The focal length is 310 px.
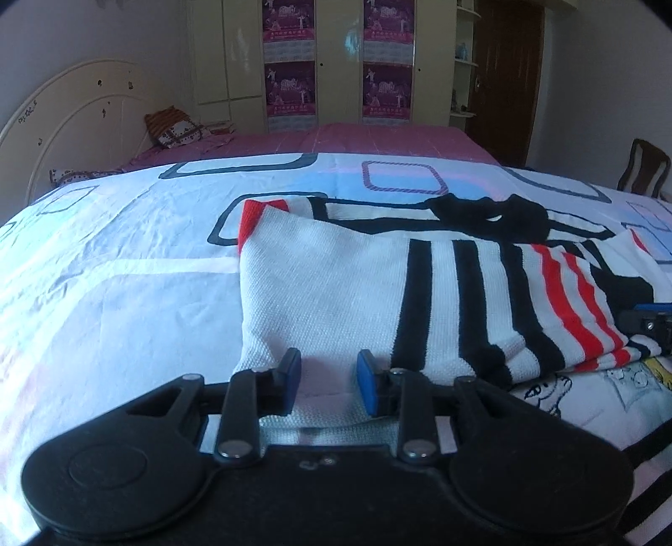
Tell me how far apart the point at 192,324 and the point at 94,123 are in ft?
4.77

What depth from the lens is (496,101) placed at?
237.4 cm

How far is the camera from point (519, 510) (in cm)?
3.6

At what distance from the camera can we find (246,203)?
24.4 cm

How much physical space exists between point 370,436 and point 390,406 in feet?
0.12

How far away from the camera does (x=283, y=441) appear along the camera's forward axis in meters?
0.12

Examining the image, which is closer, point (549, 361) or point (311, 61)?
point (549, 361)

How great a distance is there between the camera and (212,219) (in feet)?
0.97

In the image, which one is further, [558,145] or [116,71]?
[558,145]

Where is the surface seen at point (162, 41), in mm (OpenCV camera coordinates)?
(-1091, -1585, 1349)

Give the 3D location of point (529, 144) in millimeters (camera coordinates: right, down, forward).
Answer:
(2179, -1522, 2634)

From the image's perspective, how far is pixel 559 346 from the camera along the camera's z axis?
0.14 metres

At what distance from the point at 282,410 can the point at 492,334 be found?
0.12 metres

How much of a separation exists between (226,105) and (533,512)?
2654mm

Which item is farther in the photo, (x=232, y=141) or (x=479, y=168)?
(x=232, y=141)

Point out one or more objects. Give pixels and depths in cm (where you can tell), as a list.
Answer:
- cream headboard (72, 138)
- small white knit sweater (336, 290): 19.8 cm
- brown door (504, 75): 219.2 cm
- patterned bed sheet (104, 285): 21.6 cm
- chair (643, 171)
- pink bed (336, 140): 139.1 cm

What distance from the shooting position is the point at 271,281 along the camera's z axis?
0.652 feet

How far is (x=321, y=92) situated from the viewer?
6.769 ft
